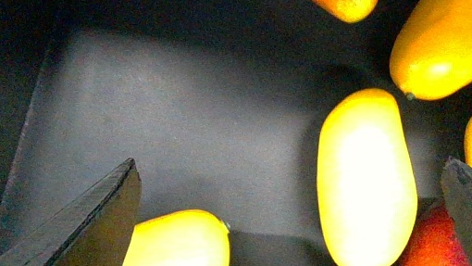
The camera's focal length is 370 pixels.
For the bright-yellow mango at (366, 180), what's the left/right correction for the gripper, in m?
Right: 0.061 metres
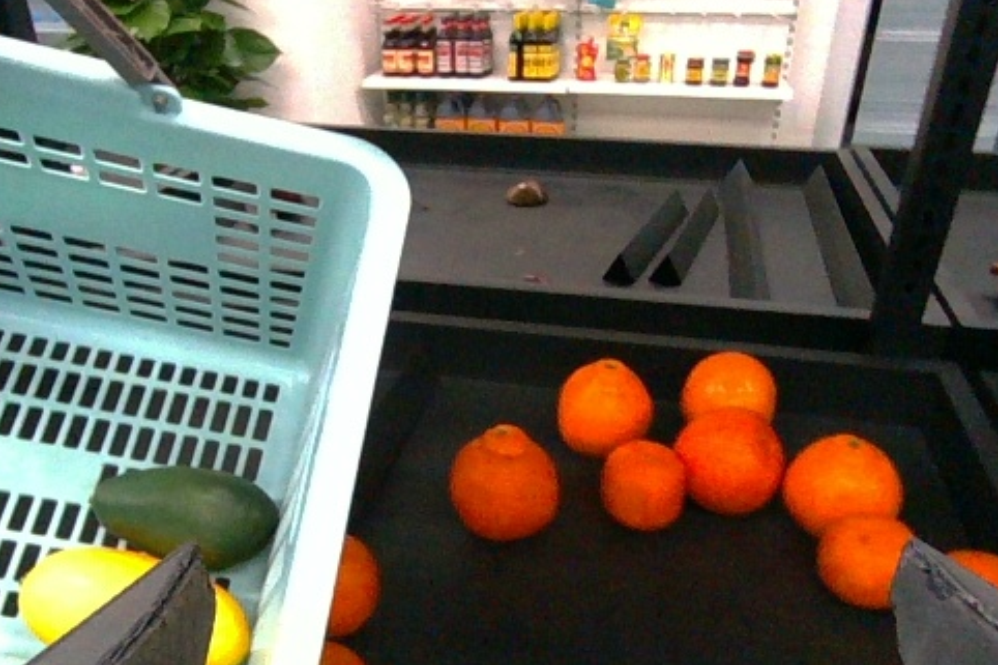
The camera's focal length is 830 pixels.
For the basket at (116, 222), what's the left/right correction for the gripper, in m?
Left: 0.204 metres
